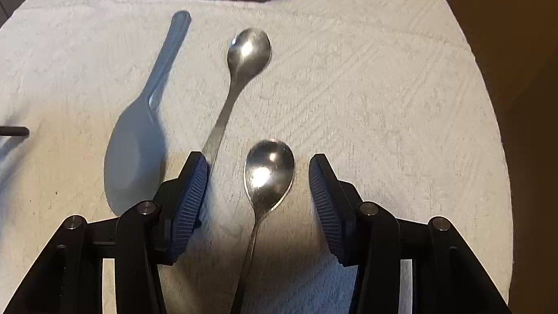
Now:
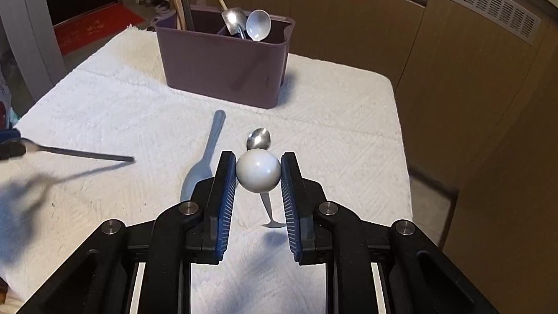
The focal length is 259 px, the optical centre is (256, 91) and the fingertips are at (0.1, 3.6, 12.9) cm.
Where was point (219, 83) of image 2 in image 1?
out of view
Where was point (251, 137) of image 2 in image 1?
[235, 46]
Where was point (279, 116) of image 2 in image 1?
[283, 11]
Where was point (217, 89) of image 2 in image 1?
out of view
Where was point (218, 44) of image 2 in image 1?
out of view
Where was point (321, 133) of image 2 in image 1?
[358, 35]
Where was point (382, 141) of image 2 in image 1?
[451, 50]
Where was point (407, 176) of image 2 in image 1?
[492, 109]
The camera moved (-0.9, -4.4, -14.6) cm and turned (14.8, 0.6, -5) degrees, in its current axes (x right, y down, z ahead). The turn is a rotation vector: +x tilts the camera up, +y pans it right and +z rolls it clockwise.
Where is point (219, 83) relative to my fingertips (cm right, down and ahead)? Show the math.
Same point in image 1: out of view, so can't triangulate
Depth ≈ 36.0 cm
Right of the camera = (x - centre x) * depth / focal length = (219 - 256) * 36.0 / 259 = -5.1 cm
Down from the camera = (y - centre y) * depth / focal length = (83 - 91) * 36.0 / 259 = -1.1 cm
Offset = (right, down, depth) - fingertips = (-5.1, -1.1, 36.0) - (0.1, 3.6, 12.9) = (-5.2, -4.7, 23.1) cm
Between the fingers? no
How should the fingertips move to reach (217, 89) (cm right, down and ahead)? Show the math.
Same point in image 1: out of view, so can't triangulate
Depth ≈ 36.7 cm
Right of the camera ≈ -5.7 cm
Down from the camera ≈ -0.2 cm
Offset = (right, down, depth) - fingertips = (-5.7, -0.2, 36.7) - (0.1, 3.6, 12.9) = (-5.8, -3.8, 23.8) cm
Between the fingers? no
